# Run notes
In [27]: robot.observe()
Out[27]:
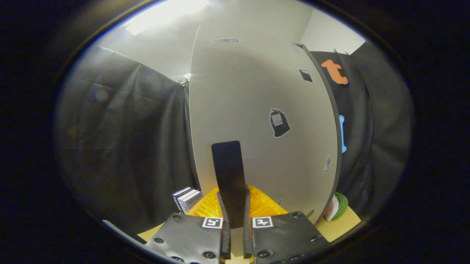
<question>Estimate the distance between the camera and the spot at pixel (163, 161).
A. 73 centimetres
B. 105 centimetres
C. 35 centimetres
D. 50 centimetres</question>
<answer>A</answer>
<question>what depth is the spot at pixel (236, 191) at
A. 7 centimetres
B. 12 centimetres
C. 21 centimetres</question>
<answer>B</answer>
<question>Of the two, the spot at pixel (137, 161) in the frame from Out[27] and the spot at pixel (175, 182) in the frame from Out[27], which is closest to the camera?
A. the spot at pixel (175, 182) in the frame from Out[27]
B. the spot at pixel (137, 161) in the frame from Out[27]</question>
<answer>B</answer>
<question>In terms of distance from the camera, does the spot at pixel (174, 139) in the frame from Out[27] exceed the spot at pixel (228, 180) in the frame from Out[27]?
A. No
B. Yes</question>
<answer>B</answer>
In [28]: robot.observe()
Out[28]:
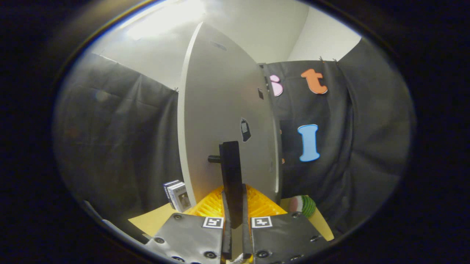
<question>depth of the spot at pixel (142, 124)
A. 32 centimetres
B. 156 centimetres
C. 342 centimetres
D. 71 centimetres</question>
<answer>D</answer>
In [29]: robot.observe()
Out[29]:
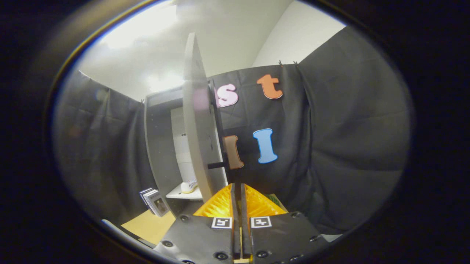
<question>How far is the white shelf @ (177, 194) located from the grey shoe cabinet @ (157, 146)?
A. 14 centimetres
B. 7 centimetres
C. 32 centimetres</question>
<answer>C</answer>
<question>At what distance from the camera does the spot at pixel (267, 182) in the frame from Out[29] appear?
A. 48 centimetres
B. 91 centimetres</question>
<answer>B</answer>
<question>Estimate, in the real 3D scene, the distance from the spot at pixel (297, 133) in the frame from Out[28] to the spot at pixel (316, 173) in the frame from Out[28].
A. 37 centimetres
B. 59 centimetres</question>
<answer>A</answer>
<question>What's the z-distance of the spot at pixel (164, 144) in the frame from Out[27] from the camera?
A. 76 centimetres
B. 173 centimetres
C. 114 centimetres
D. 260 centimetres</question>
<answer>A</answer>
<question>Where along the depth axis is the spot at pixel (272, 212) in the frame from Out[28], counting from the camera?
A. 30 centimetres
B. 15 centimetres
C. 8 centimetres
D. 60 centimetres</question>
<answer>C</answer>
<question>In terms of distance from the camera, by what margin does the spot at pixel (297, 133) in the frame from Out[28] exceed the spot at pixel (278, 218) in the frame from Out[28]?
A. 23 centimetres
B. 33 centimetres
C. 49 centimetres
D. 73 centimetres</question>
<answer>D</answer>
